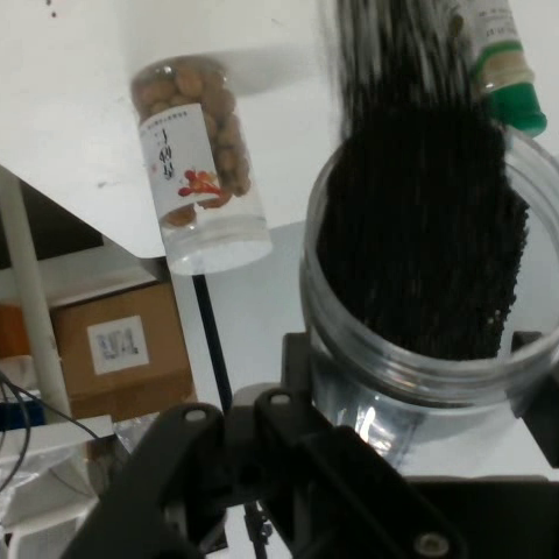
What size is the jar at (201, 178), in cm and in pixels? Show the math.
True size ≈ 12.9 cm
Endpoints: (171, 58), (224, 269)
Size in pixels = √((224 − 171)² + (269 − 58)²) = 218 px
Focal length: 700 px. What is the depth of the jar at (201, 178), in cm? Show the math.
Distance = focal length × true size / size in pixels = 700 × 12.9 / 218 = 41.4 cm
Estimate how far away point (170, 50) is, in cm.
40.7
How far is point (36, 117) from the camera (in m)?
0.441
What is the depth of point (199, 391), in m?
1.139
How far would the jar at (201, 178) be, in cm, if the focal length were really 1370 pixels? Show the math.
Distance = focal length × true size / size in pixels = 1370 × 12.9 / 218 = 81.1 cm
